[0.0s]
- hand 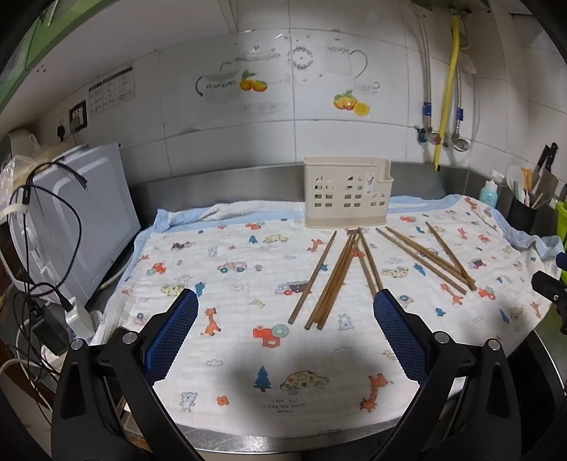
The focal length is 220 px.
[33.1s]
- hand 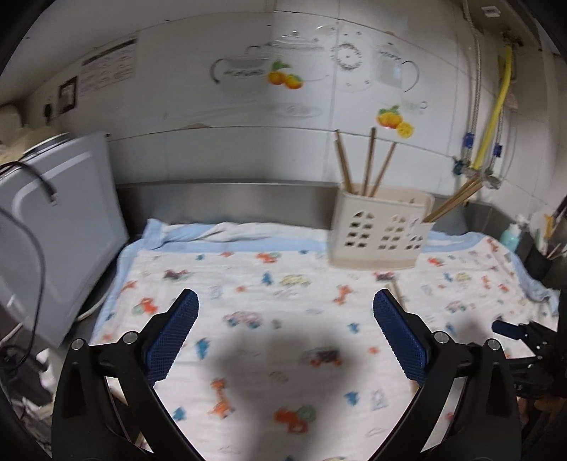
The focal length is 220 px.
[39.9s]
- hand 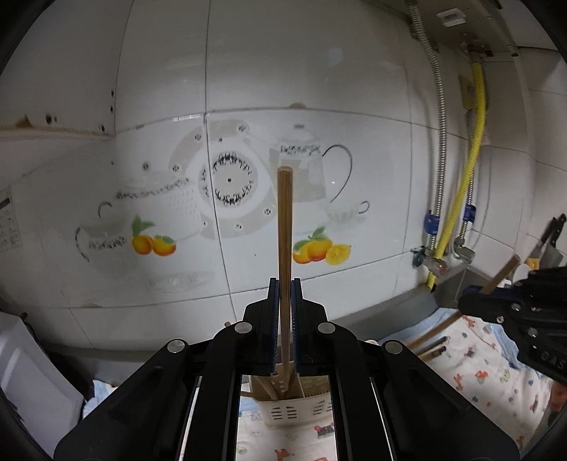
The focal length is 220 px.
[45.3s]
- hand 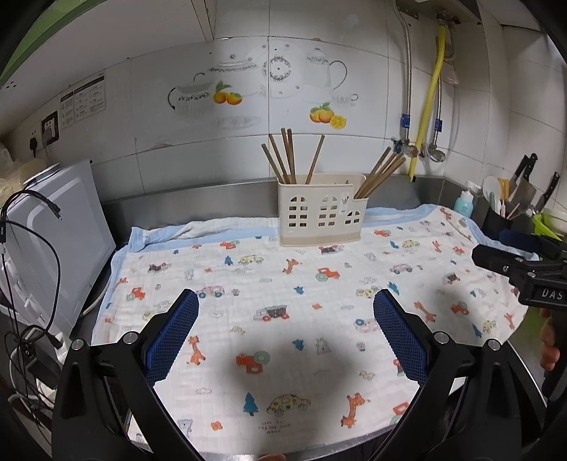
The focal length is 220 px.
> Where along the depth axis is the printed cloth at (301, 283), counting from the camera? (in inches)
15.0
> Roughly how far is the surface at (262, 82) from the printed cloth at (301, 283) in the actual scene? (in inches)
17.2
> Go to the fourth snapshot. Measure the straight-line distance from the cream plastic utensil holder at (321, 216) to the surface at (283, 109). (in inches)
10.4
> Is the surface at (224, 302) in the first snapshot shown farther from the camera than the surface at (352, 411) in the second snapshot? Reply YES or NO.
YES
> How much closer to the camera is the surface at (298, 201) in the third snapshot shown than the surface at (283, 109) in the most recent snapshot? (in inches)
6.4
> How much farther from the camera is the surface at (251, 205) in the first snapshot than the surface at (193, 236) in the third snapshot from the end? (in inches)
4.1
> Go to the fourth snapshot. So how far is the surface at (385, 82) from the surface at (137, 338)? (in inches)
26.8
